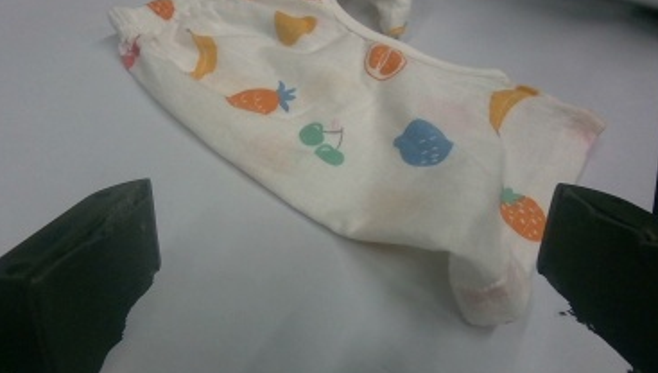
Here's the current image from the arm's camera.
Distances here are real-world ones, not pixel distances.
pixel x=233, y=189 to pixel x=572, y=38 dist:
291 millimetres
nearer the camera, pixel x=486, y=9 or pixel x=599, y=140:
Pixel x=599, y=140
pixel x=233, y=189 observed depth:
175 millimetres
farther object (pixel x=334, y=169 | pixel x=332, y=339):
Pixel x=334, y=169
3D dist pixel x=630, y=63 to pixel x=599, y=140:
110 millimetres
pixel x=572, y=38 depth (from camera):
307 millimetres
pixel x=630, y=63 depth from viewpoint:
292 millimetres
